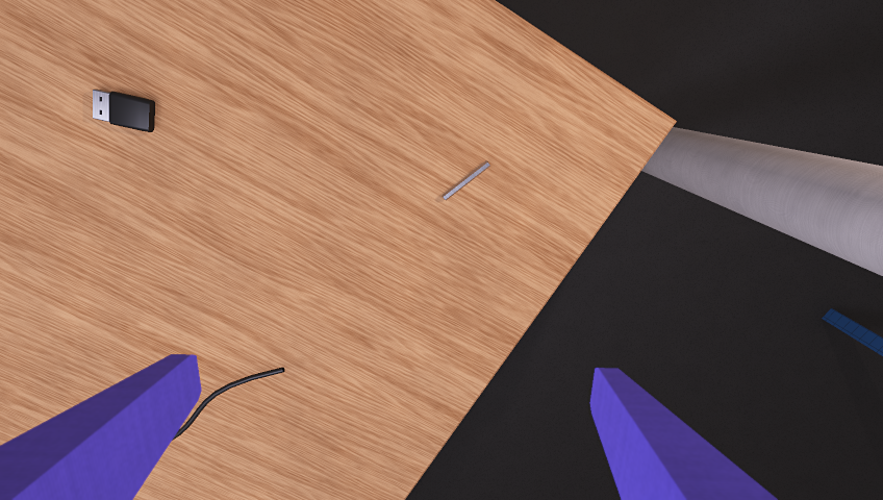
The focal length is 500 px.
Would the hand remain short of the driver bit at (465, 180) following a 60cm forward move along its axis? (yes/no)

no

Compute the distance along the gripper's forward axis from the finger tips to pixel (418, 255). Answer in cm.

26.6cm

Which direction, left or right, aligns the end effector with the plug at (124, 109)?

left

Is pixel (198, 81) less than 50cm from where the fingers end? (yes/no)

yes

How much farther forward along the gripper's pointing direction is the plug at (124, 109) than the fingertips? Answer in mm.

256mm

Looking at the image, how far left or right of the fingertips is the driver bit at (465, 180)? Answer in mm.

22mm right

